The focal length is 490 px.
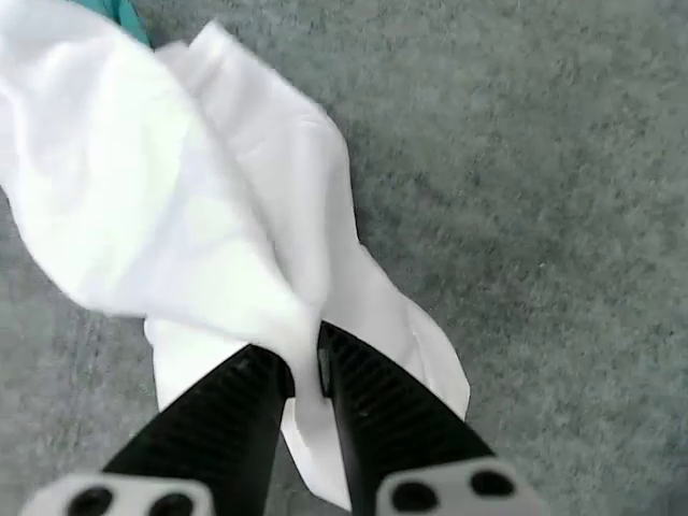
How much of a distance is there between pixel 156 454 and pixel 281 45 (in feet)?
0.826

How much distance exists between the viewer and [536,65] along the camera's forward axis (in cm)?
30.0

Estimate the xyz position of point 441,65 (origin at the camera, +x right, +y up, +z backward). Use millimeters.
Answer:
(65, 112, -294)

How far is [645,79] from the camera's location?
308 mm

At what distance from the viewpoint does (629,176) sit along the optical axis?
30.9 centimetres

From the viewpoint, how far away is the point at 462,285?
0.300 metres

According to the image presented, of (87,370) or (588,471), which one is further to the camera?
(588,471)

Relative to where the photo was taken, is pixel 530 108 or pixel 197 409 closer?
pixel 197 409

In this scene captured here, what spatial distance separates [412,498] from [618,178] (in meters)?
0.300

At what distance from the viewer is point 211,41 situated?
0.803ft

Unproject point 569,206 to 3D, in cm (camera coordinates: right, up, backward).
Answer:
(14.7, 2.8, -30.5)

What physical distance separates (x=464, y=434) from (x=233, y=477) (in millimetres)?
40

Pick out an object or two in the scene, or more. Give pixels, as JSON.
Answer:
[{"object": "white shirt", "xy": [184, 205]}, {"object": "teal shirt", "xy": [122, 14]}]

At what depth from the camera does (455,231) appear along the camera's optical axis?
0.298 meters

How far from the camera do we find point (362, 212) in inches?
11.46

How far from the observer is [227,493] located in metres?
0.076

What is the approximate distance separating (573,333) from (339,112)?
0.200m

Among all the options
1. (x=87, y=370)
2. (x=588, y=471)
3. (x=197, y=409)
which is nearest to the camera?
(x=197, y=409)
